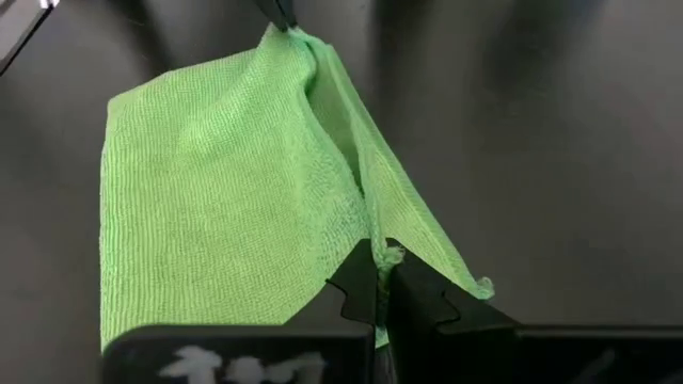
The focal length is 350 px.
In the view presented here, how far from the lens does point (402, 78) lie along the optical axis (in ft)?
0.774

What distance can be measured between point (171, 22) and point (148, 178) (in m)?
0.177

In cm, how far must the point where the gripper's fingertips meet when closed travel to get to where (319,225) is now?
5.3

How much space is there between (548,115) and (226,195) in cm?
19.4

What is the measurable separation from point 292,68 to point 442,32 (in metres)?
0.128

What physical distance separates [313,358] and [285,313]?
118mm

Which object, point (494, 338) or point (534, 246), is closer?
point (494, 338)

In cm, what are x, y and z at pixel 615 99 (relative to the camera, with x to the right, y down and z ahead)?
(17.0, -6.0, 21.7)

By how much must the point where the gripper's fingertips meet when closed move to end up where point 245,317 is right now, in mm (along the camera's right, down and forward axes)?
(-52, 33, 37)

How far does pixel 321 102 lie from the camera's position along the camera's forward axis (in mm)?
197

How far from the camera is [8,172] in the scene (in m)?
0.210

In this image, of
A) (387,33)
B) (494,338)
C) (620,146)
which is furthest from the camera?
(387,33)

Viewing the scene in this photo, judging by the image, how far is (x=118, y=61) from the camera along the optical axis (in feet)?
0.858

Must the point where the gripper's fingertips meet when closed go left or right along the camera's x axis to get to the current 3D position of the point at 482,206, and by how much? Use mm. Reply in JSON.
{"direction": "right", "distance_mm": 62}

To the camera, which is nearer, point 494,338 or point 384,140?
point 494,338

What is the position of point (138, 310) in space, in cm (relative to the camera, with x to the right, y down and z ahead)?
(-8.7, 4.9, 14.6)

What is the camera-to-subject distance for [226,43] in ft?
0.872

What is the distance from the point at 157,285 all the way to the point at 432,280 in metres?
0.127

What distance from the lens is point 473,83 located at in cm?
23.0

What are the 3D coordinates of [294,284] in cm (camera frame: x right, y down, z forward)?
(-2.2, 3.9, 15.2)

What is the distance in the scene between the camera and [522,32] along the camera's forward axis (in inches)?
10.07

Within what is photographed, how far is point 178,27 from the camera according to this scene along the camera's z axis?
281 mm

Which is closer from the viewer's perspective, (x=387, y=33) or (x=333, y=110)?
(x=333, y=110)

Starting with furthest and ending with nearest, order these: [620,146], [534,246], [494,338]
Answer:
[620,146] → [534,246] → [494,338]

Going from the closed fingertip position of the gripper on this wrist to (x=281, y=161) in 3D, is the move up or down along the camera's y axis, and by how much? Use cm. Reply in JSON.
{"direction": "up", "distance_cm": 3.6}

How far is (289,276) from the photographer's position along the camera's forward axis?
0.504 feet

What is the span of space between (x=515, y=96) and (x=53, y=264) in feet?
0.922
